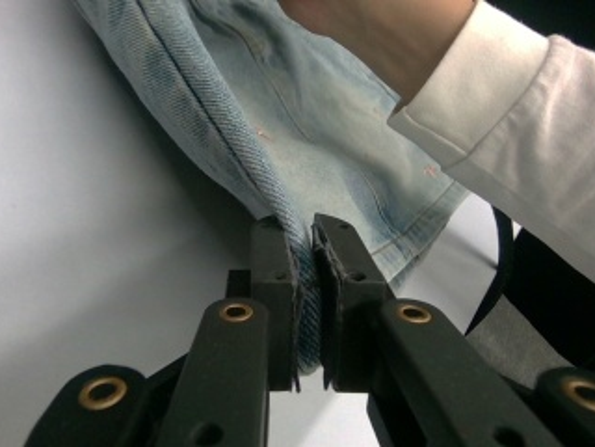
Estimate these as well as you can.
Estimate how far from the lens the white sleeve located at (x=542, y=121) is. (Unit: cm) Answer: 20.5
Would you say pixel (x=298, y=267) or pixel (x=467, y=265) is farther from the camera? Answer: pixel (x=467, y=265)
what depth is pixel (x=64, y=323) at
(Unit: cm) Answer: 14.3
